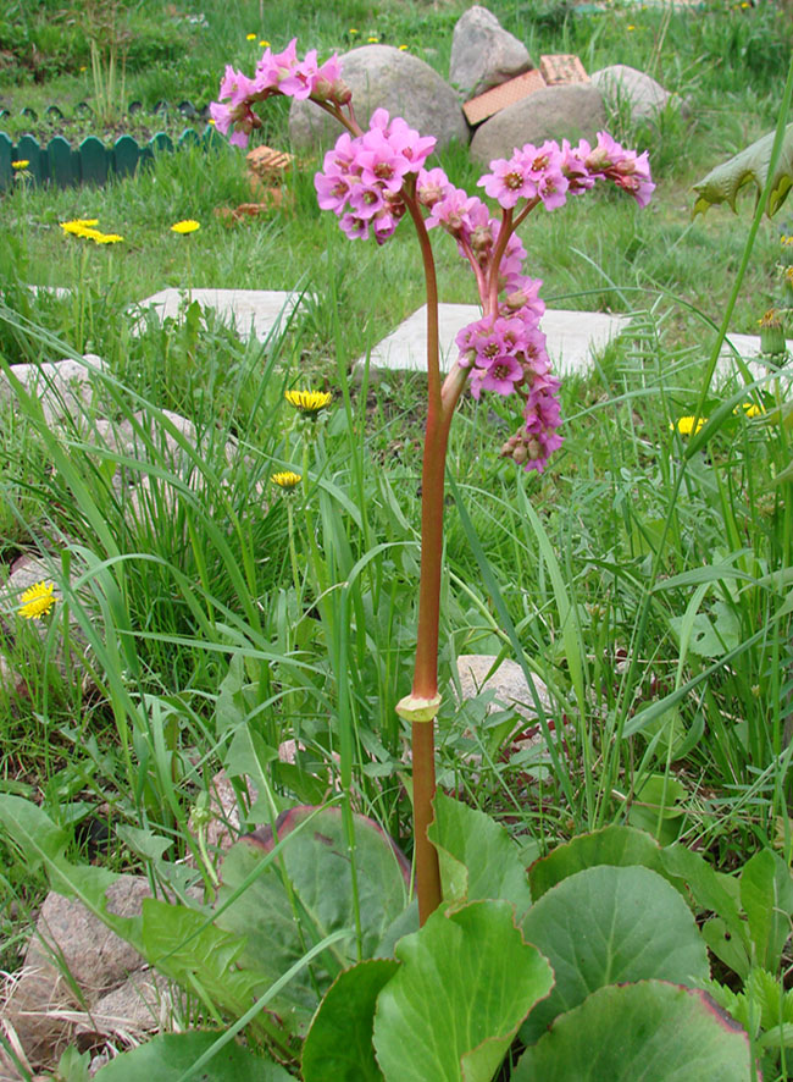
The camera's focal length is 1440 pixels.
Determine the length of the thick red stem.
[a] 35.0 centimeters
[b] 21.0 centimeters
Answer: [a]
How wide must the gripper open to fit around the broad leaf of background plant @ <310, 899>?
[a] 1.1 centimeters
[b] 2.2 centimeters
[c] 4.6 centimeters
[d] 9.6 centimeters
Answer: [d]
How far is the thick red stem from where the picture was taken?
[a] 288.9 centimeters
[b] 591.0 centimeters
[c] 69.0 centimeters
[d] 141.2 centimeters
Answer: [c]
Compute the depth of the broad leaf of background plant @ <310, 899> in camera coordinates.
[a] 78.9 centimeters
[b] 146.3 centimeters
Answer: [a]
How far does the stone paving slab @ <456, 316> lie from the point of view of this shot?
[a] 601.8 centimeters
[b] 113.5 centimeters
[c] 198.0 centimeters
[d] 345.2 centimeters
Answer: [c]
